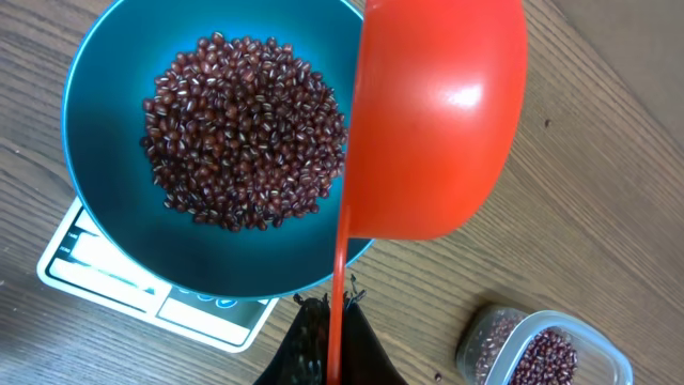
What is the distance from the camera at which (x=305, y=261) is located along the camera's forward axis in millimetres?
205

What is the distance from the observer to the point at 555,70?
1.170 feet

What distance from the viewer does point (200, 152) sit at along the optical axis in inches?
8.17

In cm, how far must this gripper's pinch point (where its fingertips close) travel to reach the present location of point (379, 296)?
23.2

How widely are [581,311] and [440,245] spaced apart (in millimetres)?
218

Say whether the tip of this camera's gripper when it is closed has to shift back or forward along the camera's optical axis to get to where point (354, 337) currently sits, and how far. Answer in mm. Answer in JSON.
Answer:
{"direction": "back", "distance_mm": 26}

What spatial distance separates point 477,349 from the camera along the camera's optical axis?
0.323 m

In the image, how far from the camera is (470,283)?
346 mm

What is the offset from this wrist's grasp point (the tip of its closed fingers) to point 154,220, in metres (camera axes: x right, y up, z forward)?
(-0.103, 0.018, 0.099)

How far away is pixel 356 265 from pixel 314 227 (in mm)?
91

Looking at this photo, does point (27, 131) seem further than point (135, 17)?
Yes

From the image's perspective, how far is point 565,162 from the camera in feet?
1.221

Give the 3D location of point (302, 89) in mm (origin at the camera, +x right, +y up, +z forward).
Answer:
(-23, 64, 220)

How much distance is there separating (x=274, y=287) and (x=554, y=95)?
34.6 centimetres

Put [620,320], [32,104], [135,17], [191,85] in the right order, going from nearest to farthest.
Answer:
[135,17]
[191,85]
[32,104]
[620,320]

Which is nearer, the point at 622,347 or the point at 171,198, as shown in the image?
the point at 171,198

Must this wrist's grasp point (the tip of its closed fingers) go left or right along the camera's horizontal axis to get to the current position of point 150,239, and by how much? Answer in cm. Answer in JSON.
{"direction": "left", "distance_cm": 9.8}

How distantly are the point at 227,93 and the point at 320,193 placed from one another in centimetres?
8.6

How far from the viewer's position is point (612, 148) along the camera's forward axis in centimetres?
39.2

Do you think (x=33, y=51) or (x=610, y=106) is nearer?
(x=33, y=51)

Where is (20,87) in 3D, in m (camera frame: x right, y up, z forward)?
(-0.205, 0.067, 0.221)

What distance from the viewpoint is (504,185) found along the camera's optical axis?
349mm

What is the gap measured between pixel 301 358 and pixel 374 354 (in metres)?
0.013

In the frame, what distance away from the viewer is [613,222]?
40.4 centimetres

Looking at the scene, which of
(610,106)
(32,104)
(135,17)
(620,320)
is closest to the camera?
(135,17)

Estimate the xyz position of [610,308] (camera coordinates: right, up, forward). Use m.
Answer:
(0.329, -0.142, 0.416)

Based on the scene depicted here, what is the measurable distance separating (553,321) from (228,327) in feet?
0.859
